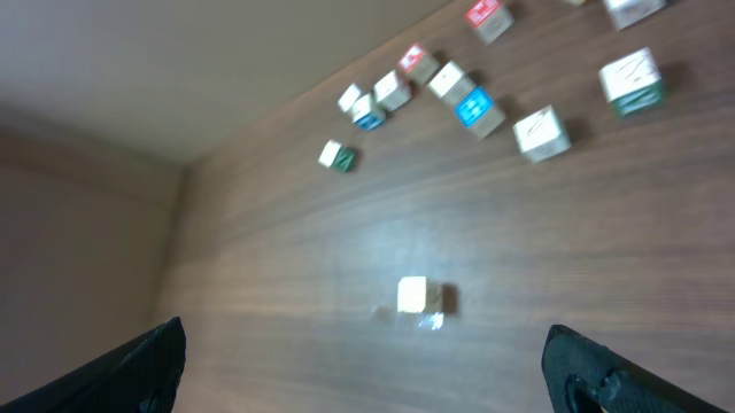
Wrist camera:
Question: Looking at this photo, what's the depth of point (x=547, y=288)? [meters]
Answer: 0.300m

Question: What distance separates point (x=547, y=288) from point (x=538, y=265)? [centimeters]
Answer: 2.0cm

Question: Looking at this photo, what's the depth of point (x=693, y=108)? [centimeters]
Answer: 26.7cm

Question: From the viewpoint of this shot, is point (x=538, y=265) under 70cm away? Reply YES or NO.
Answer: YES

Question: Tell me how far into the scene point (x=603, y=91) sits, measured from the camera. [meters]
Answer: 0.314m

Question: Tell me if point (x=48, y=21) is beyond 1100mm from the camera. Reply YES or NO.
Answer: NO

